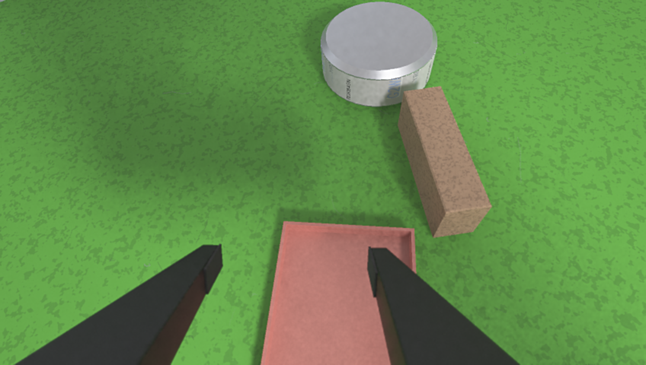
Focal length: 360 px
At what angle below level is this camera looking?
59 deg
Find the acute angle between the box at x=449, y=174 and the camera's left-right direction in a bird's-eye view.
83 deg
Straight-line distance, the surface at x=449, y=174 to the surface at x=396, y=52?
4.0 inches
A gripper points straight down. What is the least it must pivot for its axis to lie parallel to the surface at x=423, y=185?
0 deg
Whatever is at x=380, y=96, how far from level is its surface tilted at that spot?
90 deg
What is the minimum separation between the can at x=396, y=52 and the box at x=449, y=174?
0.7 inches
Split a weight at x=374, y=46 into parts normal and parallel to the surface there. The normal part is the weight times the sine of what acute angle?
90 deg
